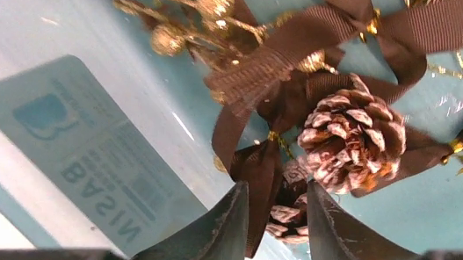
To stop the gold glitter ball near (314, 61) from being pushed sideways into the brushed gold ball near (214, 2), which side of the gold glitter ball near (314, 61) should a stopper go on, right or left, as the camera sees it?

left

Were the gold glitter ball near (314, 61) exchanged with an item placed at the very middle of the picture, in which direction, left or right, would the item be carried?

right

